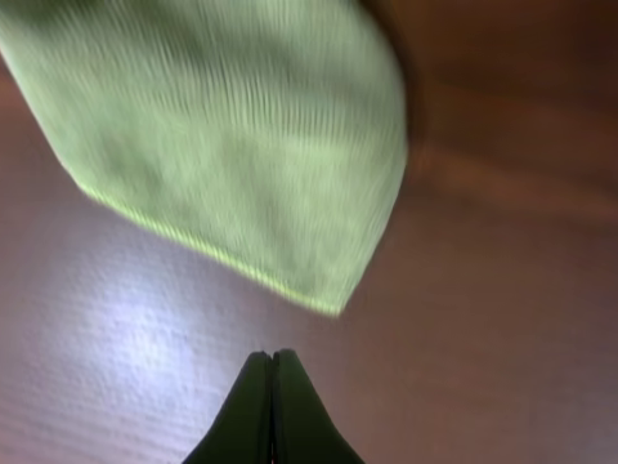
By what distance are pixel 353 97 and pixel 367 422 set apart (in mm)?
148

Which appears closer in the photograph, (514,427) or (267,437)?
(267,437)

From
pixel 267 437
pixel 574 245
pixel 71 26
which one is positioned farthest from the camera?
pixel 574 245

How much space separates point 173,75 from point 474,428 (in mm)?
208

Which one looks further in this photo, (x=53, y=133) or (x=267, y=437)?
(x=53, y=133)

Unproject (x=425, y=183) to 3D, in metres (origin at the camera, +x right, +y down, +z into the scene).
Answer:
(0.048, -0.020, 0.181)

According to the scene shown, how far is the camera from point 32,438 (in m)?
0.203

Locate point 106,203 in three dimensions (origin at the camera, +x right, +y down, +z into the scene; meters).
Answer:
(-0.091, -0.013, 0.178)

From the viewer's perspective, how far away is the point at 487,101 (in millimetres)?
175

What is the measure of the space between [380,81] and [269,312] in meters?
0.110

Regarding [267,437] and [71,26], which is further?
[71,26]

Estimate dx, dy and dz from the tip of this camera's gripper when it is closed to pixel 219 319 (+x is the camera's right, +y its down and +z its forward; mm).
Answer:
(-32, 6, 97)

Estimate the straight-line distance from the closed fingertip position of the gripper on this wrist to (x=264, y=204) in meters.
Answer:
0.098

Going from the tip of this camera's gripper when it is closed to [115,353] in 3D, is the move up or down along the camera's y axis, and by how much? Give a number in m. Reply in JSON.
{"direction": "down", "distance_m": 0.025}

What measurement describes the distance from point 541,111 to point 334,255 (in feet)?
0.331

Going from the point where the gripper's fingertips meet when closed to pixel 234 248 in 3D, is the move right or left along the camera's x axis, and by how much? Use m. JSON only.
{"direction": "left", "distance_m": 0.023}

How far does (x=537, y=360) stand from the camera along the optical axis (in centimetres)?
19.5

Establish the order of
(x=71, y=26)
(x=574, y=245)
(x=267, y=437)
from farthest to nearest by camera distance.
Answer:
(x=574, y=245) → (x=71, y=26) → (x=267, y=437)

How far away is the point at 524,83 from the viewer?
6.85 inches

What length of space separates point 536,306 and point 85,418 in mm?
220

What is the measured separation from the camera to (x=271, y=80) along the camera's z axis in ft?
0.566

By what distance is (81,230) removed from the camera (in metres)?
0.183

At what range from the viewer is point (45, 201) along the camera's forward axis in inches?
7.12

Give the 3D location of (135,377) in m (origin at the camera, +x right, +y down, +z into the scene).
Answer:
(-0.085, 0.071, 0.196)

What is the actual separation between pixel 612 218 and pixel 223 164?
0.163 metres

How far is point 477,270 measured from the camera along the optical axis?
0.615 ft

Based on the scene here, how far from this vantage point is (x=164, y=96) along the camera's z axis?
17.1 cm
